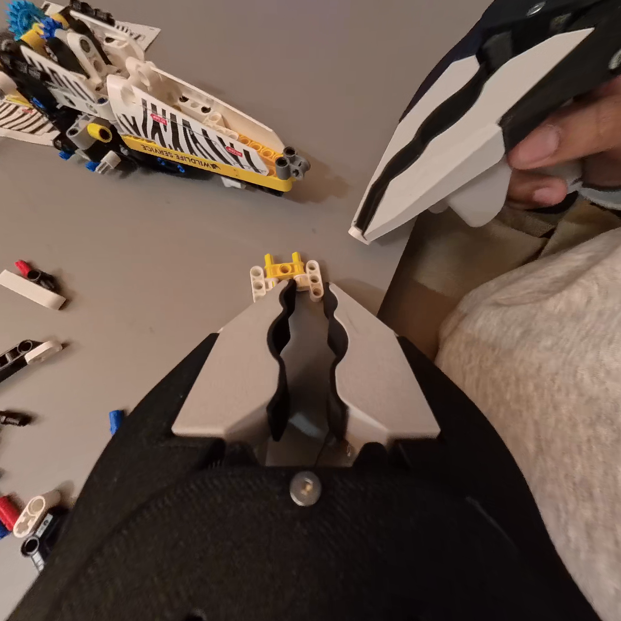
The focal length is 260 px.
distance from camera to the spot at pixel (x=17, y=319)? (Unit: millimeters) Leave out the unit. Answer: 145
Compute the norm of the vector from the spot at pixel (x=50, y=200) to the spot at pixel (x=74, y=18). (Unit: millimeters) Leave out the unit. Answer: 98
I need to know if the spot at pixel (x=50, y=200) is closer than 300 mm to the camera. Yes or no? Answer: Yes
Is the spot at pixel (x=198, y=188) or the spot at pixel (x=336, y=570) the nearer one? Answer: spot at pixel (x=336, y=570)
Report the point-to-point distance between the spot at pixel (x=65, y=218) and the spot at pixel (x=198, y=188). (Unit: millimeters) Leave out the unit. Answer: 84
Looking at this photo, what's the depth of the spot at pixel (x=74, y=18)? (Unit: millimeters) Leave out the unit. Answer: 135
